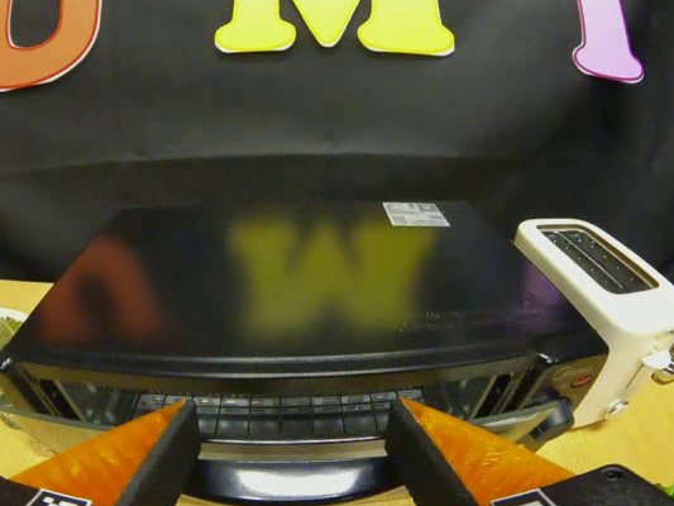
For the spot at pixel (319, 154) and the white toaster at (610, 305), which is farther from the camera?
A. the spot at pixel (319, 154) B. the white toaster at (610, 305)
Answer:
A. the spot at pixel (319, 154)
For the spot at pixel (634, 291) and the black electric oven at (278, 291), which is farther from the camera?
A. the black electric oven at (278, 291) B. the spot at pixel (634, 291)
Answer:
B. the spot at pixel (634, 291)
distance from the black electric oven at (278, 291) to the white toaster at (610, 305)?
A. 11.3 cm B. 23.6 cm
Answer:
B. 23.6 cm
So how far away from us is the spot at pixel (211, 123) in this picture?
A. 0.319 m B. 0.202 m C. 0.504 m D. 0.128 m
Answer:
C. 0.504 m
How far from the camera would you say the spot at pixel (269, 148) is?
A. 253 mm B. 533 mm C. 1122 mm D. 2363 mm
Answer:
B. 533 mm
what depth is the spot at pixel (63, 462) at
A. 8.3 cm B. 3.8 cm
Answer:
A. 8.3 cm
